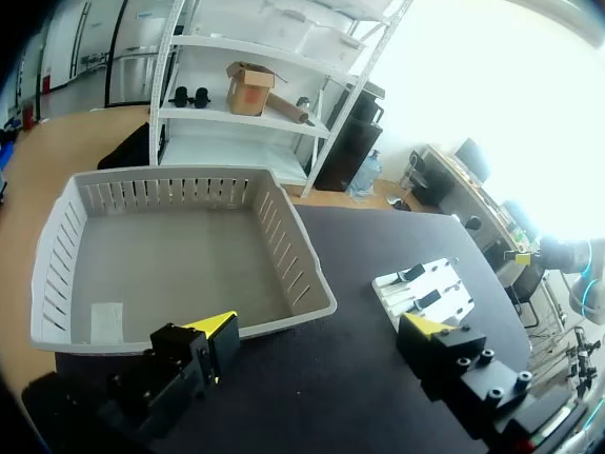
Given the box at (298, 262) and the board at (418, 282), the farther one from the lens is the board.
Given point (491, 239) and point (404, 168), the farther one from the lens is point (404, 168).
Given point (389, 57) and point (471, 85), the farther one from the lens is point (471, 85).
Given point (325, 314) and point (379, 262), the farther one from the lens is point (379, 262).
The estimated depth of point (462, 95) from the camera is 1.79 m.
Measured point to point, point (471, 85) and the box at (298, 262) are 3.05 m apart.
